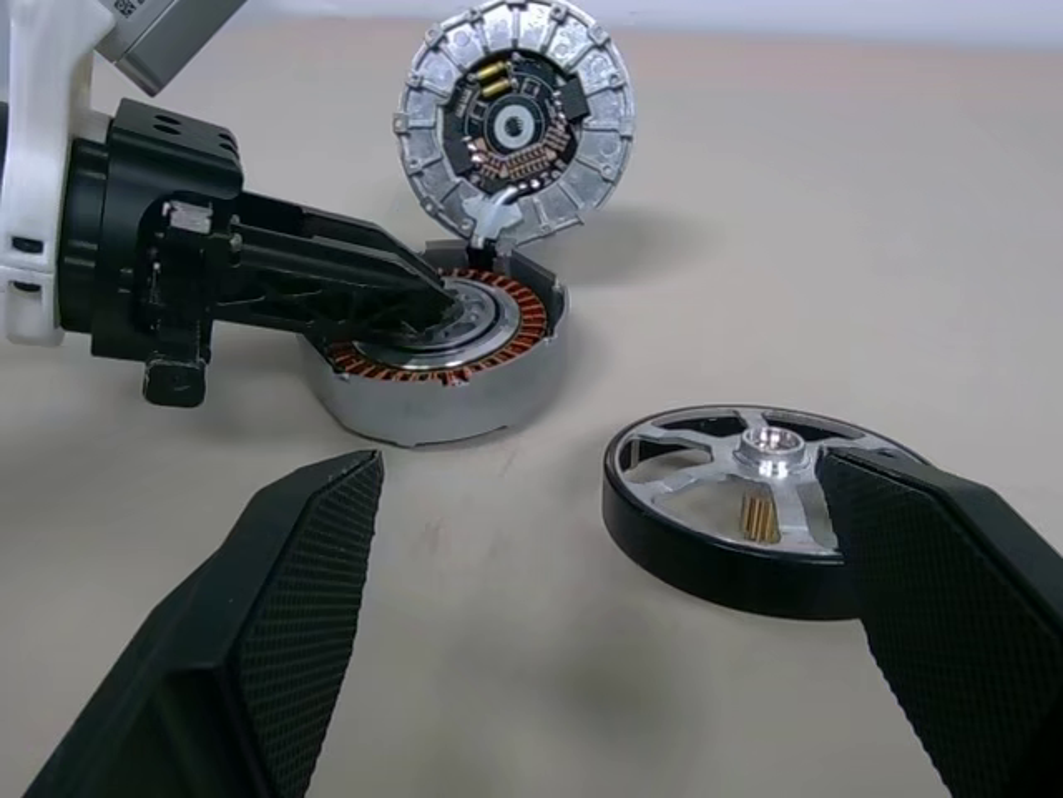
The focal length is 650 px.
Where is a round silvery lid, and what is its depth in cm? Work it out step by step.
Location: (515, 120)
Edges: (404, 164), (628, 74)
Size in the image = √((628 - 404)² + (164 - 74)²) = 241 px
Actual size ≈ 9.1 cm
Distance from the camera = focal length · actual size / size in the image = 650 · 9.1 / 241 = 24.5 cm
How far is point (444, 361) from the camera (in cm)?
20.5
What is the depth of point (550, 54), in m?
0.239
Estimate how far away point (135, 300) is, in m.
0.163
